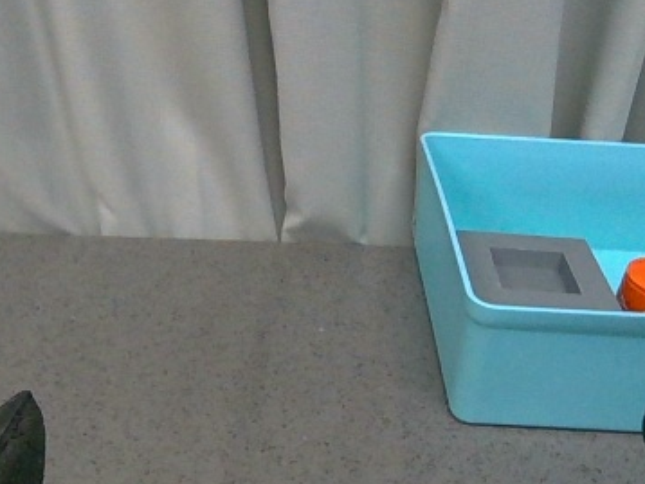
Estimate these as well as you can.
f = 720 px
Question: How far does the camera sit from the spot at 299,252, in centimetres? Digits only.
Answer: 63.8

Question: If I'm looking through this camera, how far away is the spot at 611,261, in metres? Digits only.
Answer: 0.651

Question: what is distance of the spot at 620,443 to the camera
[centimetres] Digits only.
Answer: 46.6

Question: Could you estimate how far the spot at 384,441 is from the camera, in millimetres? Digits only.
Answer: 452

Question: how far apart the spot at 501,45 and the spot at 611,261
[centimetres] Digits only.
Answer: 22.0

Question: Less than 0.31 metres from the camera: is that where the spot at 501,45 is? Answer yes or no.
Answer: No.

